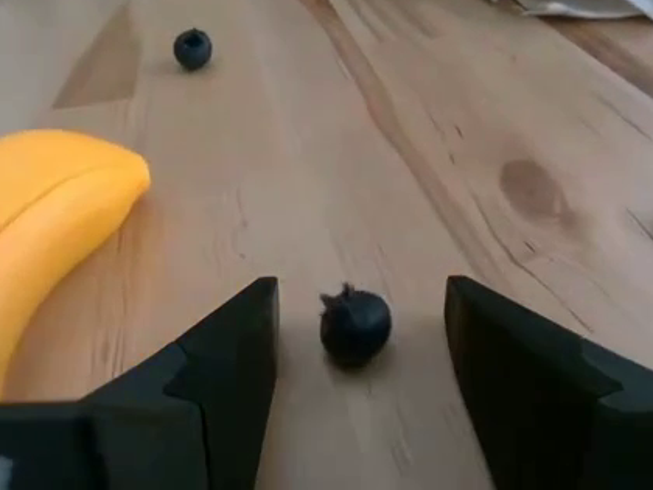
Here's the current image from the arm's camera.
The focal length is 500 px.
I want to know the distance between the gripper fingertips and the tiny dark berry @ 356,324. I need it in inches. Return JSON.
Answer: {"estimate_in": 0.5}
